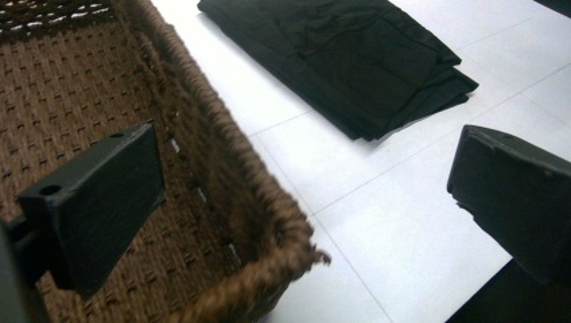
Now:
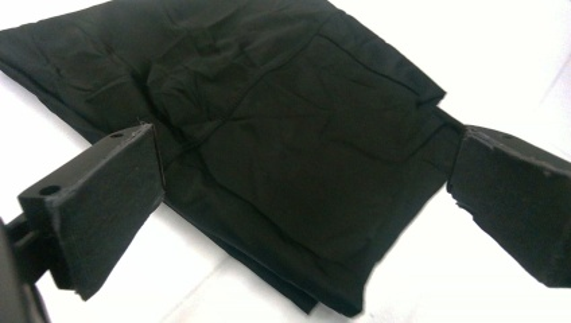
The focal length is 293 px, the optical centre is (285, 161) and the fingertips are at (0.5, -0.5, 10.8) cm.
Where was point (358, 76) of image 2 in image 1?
[402, 42]
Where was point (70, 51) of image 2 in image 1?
[242, 6]
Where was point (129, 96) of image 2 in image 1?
[272, 28]
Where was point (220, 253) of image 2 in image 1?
[307, 108]
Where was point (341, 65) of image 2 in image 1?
[392, 35]
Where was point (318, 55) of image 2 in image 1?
[379, 28]
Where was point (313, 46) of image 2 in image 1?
[377, 24]
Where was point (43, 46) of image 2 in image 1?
[229, 2]
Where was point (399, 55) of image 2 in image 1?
[432, 35]
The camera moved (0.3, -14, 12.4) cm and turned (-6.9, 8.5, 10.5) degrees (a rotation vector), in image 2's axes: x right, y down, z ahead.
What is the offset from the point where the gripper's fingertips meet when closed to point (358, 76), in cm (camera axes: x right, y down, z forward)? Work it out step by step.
Match in image 1: (402, 42)
Lens distortion: small
With the camera's turn undone = (402, 42) rotated by (6.9, -8.5, -10.5) degrees = (333, -11)
Parallax in y = -11 - 76 = -87 px
Pixels from centre = -11 - 161 = -172 px
Depth = (focal length * move down - pixels from centre * move ahead) / parallax = (293 * (-14) - (-172) * 12.4) / (-87) = (-4102 - (-2132.8)) / (-87) = -1969.2 / (-87) = 22.6 cm
Right of the camera = (x - centre x) * depth / focal length = (358 - 285) * 22.6 / 293 = 5.6 cm
Down from the camera = (y - centre y) * depth / focal length = (76 - 161) * 22.6 / 293 = -6.6 cm
Offset = (right, down, depth) - fingertips = (5.6, -6.6, 22.6) - (0.5, -0.5, 10.8) = (5.1, -6.1, 11.8) cm
Between the fingers? no
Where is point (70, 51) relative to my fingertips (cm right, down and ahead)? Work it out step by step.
Match in image 1: (242, 6)
Lens distortion: small
With the camera's turn undone = (242, 6) rotated by (6.9, -8.5, -10.5) degrees = (156, -34)
Parallax in x = 156 - 70 = 86 px
Pixels from centre = 156 - 285 = -129 px
Depth = (focal length * move right - pixels from centre * move ahead) / parallax = (293 * 0.3 - (-129) * 12.4) / 86 = (87.9 - (-1599.6)) / 86 = 1687.5 / 86 = 19.6 cm
Right of the camera ≈ -14.5 cm
Down from the camera ≈ -7.5 cm
Offset = (right, down, depth) - fingertips = (-14.5, -7.5, 19.6) - (0.5, -0.5, 10.8) = (-15.0, -7.0, 8.8) cm
Between the fingers? no
